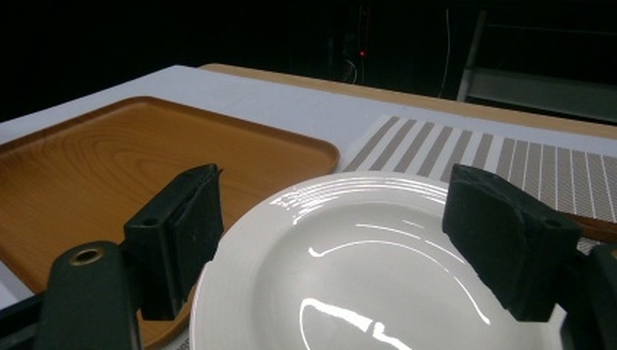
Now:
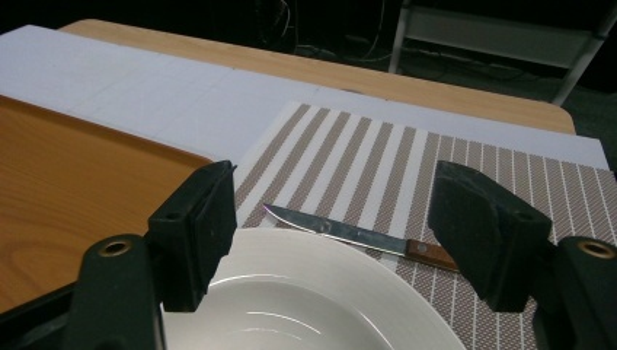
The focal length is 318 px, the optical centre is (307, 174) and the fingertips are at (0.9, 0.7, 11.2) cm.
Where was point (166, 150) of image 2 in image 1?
[298, 138]
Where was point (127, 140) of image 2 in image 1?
[268, 131]
